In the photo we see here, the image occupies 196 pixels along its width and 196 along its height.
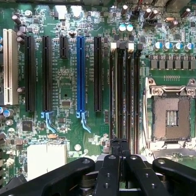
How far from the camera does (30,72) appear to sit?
0.194 metres

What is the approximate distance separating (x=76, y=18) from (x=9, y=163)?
197 mm

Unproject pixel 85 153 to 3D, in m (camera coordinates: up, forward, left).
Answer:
(-0.070, 0.203, 0.015)

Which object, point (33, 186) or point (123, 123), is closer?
point (33, 186)

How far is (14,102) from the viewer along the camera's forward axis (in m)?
0.191

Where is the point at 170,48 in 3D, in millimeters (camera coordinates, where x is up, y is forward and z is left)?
(64, 203, -94)

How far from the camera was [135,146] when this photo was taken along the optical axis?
201 mm

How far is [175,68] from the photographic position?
0.198 m

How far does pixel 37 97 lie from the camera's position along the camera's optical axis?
20.2 cm

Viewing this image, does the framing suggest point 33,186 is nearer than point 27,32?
Yes

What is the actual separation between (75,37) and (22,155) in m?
0.161

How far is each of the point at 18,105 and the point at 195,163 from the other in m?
0.240

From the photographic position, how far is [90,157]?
0.203 metres

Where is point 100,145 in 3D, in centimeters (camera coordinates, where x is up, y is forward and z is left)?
(-6.0, 20.4, -0.3)

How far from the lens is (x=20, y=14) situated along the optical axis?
7.87 inches

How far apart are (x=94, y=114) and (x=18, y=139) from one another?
0.097 m

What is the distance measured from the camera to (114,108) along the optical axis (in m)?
0.201

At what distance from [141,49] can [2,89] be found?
174mm

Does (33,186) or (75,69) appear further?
(75,69)

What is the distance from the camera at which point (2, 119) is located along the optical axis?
0.201 m

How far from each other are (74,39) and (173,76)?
13.4 cm
